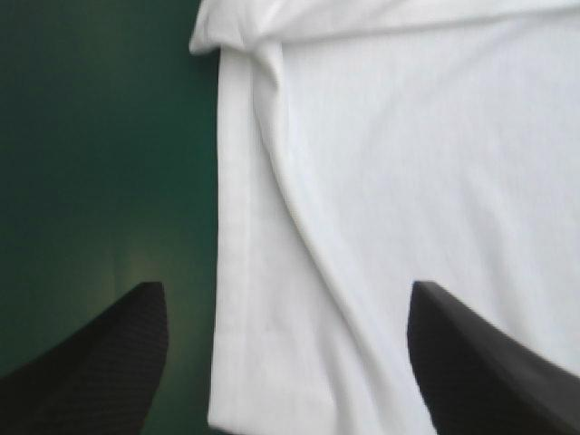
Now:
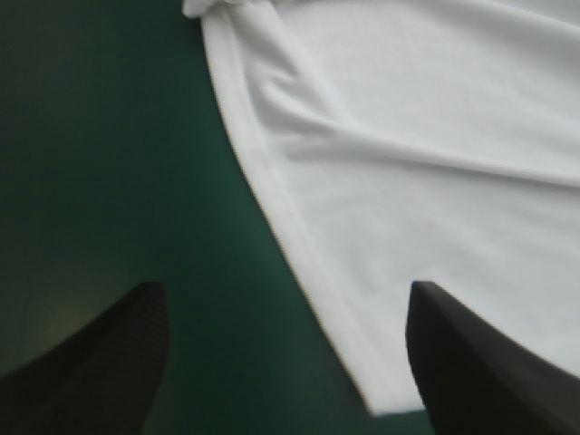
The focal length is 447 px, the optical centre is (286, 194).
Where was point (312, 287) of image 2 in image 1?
[388, 378]
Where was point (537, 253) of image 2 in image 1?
out of view
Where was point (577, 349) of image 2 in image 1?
out of view
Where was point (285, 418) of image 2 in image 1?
out of view
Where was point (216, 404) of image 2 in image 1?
out of view
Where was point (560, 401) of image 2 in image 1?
on the gripper
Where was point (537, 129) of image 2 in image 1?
out of view
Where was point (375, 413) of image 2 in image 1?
out of view
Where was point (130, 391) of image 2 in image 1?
on the gripper
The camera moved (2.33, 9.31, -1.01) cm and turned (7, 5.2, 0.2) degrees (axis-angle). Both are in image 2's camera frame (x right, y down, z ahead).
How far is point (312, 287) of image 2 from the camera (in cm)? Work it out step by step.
In image 1: (388, 378)
Lens distortion: small
With the camera's turn undone = (388, 378) rotated by (-7, -5.2, -0.2) degrees = (352, 441)
Parallax in y = 441 − 287 = 154 px
Pixels from centre = 441 − 194 = 247 px
Depth = (focal length × move down − pixels from centre × move ahead) / parallax = (447 × 9.31 − 247 × (-1.01)) / 154 = (4161.57 − (-249.47)) / 154 = 4411.04 / 154 = 28.6 cm
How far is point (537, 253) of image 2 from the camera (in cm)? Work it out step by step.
In image 1: out of view, so can't triangulate
Depth by eye ≈ 30.8 cm
